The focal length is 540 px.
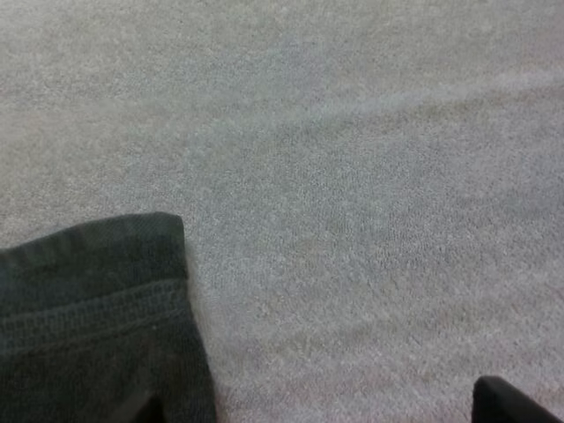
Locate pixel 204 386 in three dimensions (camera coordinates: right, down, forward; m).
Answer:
(-0.041, 0.075, 0.245)

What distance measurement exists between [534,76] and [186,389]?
0.278 m

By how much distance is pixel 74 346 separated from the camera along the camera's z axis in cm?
24.1

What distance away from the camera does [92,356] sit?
0.789ft

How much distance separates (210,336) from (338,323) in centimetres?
6.4

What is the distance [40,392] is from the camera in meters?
0.234

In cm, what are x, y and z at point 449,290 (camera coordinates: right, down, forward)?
(8.0, 3.5, 27.6)

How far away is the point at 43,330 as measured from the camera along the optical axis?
24.2cm

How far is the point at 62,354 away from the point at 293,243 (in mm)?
120

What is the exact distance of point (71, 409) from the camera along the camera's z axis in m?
0.234

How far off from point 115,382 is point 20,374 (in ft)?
0.133

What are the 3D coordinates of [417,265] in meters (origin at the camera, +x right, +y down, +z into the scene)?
(0.064, 0.023, 0.280)

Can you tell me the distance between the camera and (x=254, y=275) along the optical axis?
0.273 meters

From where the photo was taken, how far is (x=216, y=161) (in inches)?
11.45

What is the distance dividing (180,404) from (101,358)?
41 mm

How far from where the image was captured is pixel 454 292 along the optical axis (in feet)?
0.903

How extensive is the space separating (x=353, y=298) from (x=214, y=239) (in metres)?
0.077

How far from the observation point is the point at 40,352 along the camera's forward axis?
23.8 centimetres
